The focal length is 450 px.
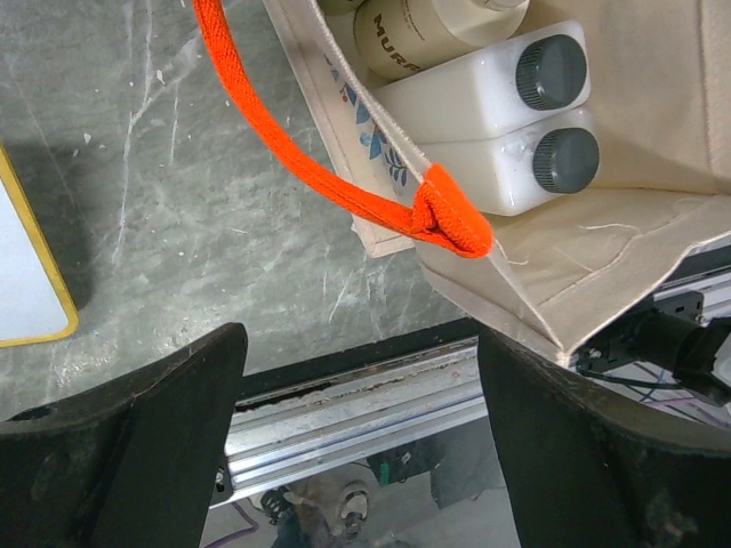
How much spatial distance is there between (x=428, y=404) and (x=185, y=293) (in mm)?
267

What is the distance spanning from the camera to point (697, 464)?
51 millimetres

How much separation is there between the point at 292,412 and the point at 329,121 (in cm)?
26.2

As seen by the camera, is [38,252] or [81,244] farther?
[81,244]

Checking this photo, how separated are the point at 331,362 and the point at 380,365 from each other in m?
0.05

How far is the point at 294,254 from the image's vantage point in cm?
38.2

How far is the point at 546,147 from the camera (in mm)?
239

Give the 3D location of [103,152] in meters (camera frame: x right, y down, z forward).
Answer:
(-0.185, -0.089, 0.315)

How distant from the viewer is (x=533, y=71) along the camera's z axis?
22.1cm

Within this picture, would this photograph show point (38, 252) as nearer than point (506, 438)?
No

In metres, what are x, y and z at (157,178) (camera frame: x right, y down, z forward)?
(-0.154, -0.073, 0.331)

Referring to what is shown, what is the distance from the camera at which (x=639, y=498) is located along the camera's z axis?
6.2 centimetres

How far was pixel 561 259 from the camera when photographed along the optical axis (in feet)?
0.82

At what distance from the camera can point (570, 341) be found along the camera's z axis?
7.51 inches

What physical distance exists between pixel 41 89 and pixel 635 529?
37.9 centimetres

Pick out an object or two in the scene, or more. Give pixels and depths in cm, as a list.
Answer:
- cream bottle [417, 27]: 26.9 cm
- orange handle [323, 182]: 22.2 cm
- bag [595, 244]: 24.4 cm

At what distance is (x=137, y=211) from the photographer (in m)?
0.33

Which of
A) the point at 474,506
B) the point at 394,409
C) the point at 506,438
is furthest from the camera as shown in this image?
the point at 474,506
